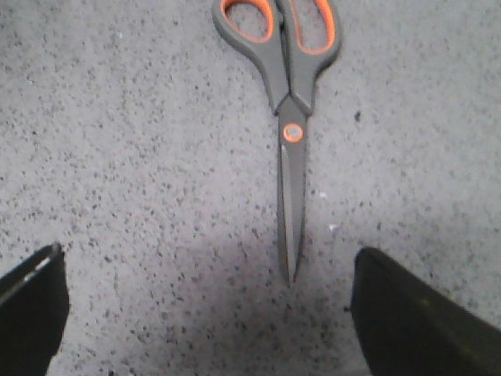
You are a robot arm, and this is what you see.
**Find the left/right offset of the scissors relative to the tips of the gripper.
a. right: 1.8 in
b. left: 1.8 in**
a

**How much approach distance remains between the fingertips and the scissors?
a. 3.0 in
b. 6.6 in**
b

